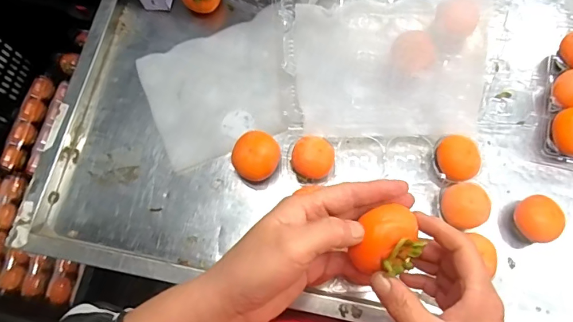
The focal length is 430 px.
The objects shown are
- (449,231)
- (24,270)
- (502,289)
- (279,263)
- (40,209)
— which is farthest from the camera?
(24,270)

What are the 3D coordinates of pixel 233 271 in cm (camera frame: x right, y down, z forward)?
(-3.3, 7.0, 27.6)

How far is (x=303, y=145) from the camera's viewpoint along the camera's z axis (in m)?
0.454

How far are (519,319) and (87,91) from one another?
54.5cm

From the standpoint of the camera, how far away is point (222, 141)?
50.9cm

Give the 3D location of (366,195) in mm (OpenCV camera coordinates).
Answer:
(58, 25, 310)

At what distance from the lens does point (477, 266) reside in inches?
11.47

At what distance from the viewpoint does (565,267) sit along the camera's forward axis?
446 mm

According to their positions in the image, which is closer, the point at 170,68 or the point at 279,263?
the point at 279,263

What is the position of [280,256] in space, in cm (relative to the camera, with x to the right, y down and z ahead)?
(-0.4, 6.0, 27.0)

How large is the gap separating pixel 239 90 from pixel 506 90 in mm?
320

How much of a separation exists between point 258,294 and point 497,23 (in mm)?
449

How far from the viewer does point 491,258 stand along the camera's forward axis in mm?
416

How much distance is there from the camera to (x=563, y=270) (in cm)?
44.5

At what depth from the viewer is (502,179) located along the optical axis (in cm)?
47.8

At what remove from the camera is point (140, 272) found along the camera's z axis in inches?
17.98

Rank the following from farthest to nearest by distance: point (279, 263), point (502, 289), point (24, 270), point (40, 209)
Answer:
point (24, 270) > point (40, 209) > point (502, 289) > point (279, 263)

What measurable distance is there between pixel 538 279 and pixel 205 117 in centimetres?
41.1

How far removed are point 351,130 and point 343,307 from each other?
186mm

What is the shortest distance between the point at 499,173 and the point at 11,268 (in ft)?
2.882

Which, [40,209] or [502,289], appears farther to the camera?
[40,209]

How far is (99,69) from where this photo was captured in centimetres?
53.9

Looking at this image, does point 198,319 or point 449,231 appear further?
point 449,231
